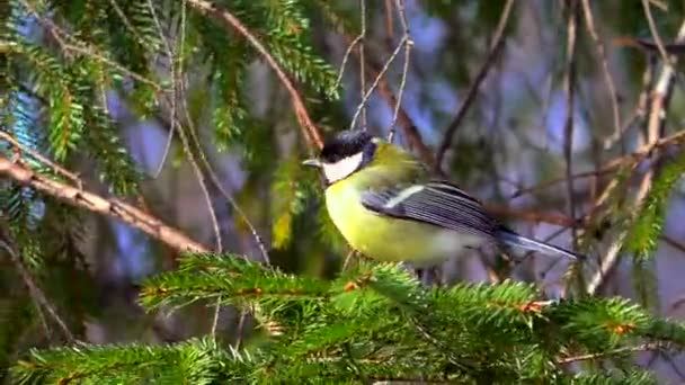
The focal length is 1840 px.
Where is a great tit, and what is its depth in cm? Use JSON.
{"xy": [405, 205], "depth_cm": 86.8}
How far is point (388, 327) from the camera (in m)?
0.634
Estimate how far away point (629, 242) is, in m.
0.777
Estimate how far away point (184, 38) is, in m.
0.797
